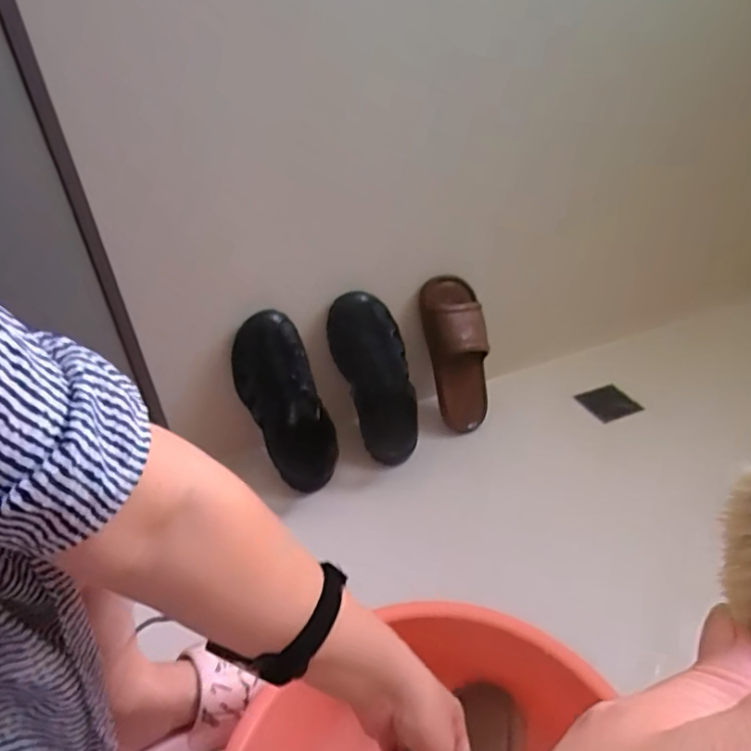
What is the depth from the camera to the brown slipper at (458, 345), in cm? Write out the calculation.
Opposite edges: (442, 275), (475, 430)
Real span across the view ≈ 28.7 cm
Apparent span = √((475 − 442)² + (430 − 275)²) = 158 px
Focal length ≈ 580 px
Distance from the camera = focal length × real span ÷ apparent span = 580 × 28.7 ÷ 158 = 105.4 cm
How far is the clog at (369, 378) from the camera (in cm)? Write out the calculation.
Opposite edges: (347, 292), (403, 463)
Real span across the view ≈ 30.3 cm
Apparent span = √((403 − 347)² + (463 − 292)²) = 180 px
Distance from the camera = focal length × real span ÷ apparent span = 580 × 30.3 ÷ 180 = 97.6 cm
